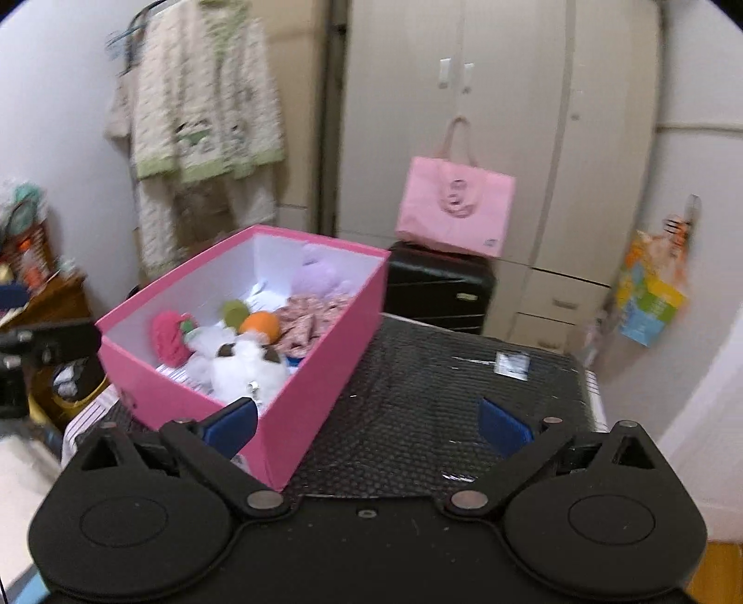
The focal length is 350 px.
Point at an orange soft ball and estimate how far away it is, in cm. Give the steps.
Pixel: (261, 321)
Edges: (245, 319), (280, 332)
Span in the image = √((280 − 245)² + (332 − 319)²) = 37 px
True span ≈ 4.2 cm
Depth = focal length × true span ÷ span in the image = 350 × 4.2 ÷ 37 = 39.7 cm
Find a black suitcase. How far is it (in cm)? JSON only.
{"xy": [434, 288], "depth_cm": 98.1}
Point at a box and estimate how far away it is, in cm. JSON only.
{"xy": [256, 254], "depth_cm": 47.9}
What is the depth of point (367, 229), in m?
1.175
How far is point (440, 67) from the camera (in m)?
0.822
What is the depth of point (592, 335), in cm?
105.0
